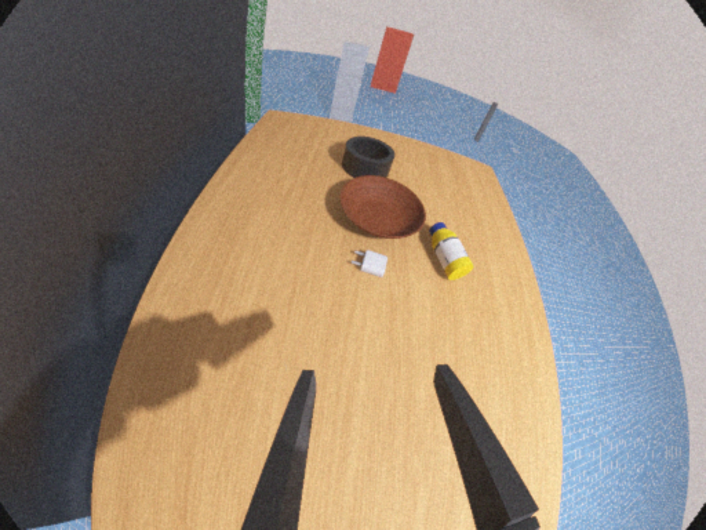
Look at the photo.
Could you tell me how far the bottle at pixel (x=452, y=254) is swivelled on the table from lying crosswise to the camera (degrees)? 74
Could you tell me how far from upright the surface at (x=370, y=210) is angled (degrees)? 90
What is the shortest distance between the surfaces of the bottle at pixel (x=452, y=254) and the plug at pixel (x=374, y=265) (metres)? 0.085
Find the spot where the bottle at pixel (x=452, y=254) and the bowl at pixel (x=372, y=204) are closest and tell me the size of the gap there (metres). 0.015
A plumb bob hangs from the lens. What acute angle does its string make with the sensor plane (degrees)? 54
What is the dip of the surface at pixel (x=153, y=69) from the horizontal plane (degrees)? 90
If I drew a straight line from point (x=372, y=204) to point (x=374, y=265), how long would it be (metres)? 0.138
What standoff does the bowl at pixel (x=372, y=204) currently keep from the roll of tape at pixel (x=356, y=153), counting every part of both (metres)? 0.022
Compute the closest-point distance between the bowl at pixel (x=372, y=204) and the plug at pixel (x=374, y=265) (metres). 0.024
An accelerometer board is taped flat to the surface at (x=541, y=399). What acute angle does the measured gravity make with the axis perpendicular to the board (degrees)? 0
